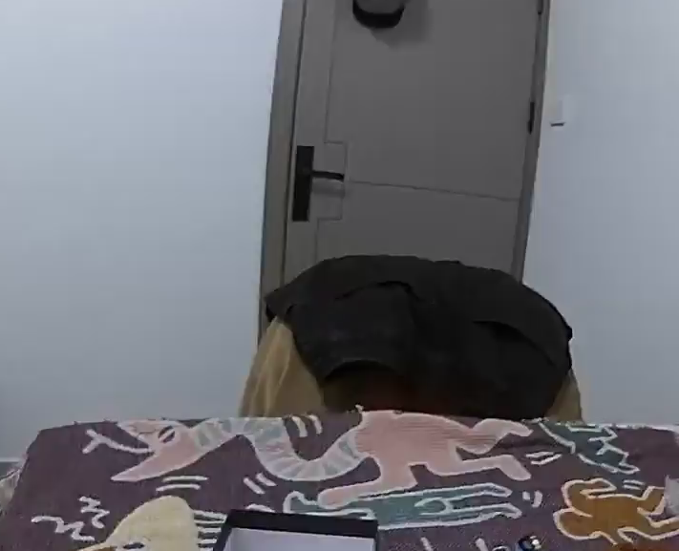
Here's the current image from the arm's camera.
(1) how much behind the surface at (572, 493) is the surface at (585, 141)
Options: 0.59m | 1.13m
Solution: 1.13m
(2) Estimate how far from the lens the surface at (49, 142) is.
Options: 2.54m | 1.67m
Solution: 1.67m
(3) Give me the direct distance from the surface at (572, 493) to the surface at (311, 49).
Options: 5.64m | 2.99m | 10.66m | 1.58m
Solution: 1.58m
(4) What's the depth to the surface at (542, 242)?
Options: 5.69m | 3.28m | 1.89m
Solution: 1.89m
(5) depth from camera for the surface at (236, 30)
Options: 1.73m | 3.26m
Solution: 1.73m
(6) What's the distance from my viewpoint to the surface at (311, 49)?
Options: 7.94m | 3.75m | 1.77m | 16.82m
Solution: 1.77m
(7) Kindly provide the distance between the surface at (236, 30) and the surface at (335, 164).
Options: 0.33m | 0.55m
Solution: 0.55m
(8) What's the depth of the surface at (335, 164) in this frame?
Options: 3.60m | 1.85m | 0.95m | 0.49m
Solution: 1.85m
